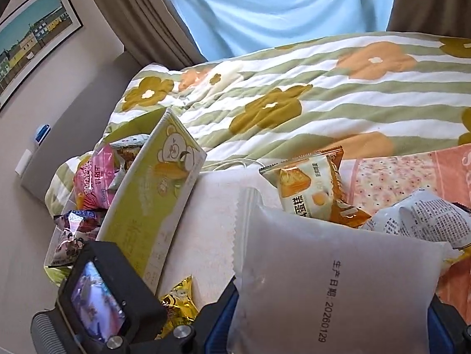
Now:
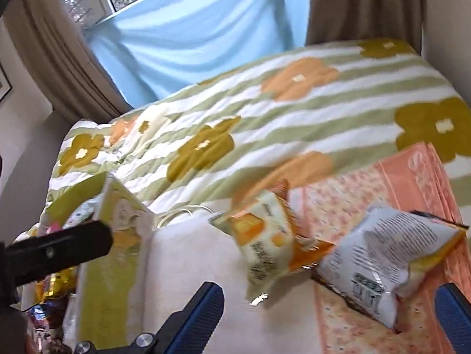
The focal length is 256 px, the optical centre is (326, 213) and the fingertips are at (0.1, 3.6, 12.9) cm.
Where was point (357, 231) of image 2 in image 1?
[395, 206]
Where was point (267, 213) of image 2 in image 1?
[315, 173]
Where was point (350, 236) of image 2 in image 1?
[387, 209]
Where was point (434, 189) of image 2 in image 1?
out of view
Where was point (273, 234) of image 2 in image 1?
[315, 192]
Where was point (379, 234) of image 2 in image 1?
[414, 213]
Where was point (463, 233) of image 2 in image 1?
out of view
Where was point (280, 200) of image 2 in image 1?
[330, 163]
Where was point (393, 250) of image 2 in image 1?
[425, 232]
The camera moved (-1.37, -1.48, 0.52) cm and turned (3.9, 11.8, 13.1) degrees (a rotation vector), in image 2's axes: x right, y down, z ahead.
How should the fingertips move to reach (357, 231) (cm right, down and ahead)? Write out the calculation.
Match in image 1: (395, 206)
Lens distortion: too large to triangulate
Estimated depth ≈ 21.7 cm
Right of the camera = (x − centre x) × depth / focal length = (357 − 326) × 21.7 / 256 = 2.6 cm
Down from the camera = (y − centre y) × depth / focal length = (231 − 213) × 21.7 / 256 = 1.5 cm
Offset = (right, down, depth) − fingertips = (2.6, 1.5, 21.7) − (0.1, 3.6, 12.9) = (2.5, -2.1, 8.8) cm
Between the fingers? no
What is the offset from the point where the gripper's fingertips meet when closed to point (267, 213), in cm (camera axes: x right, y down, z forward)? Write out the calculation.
Match in image 1: (315, 173)
Lens distortion: small
With the camera's turn undone = (315, 173) rotated by (-3.9, -11.8, -13.1) degrees = (255, 199)
Parallax in y = 199 − 213 = -14 px
Pixels from centre = 199 − 213 = -14 px
Depth = (focal length × move down − pixels from centre × move ahead) / parallax = (256 × (-1.48) − (-14) × 0.52) / (-14) = (-378.88 − (-7.28)) / (-14) = -371.6 / (-14) = 26.5 cm
Right of the camera = (x − centre x) × depth / focal length = (267 − 326) × 26.5 / 256 = -6.1 cm
Down from the camera = (y − centre y) × depth / focal length = (213 − 213) × 26.5 / 256 = 0.0 cm
Offset = (right, down, depth) − fingertips = (-6.1, 0.0, 26.5) − (0.1, 3.6, 12.9) = (-6.2, -3.6, 13.6) cm
Between the fingers? no
